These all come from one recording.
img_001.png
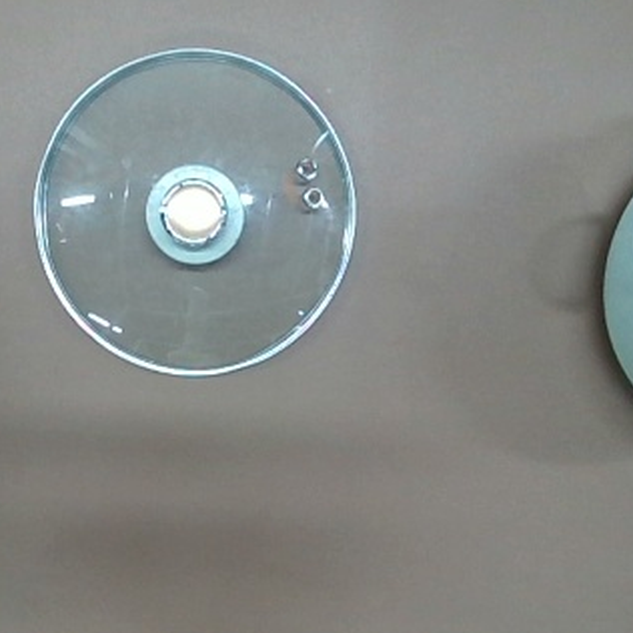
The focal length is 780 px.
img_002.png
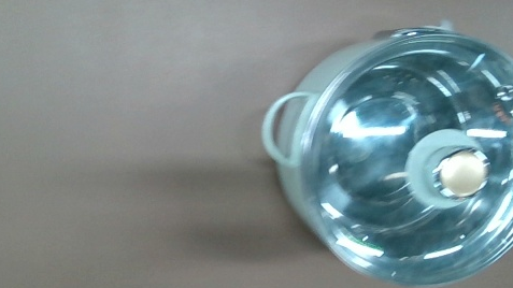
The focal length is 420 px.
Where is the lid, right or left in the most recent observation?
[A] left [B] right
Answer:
B
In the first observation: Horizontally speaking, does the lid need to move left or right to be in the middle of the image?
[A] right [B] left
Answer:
A
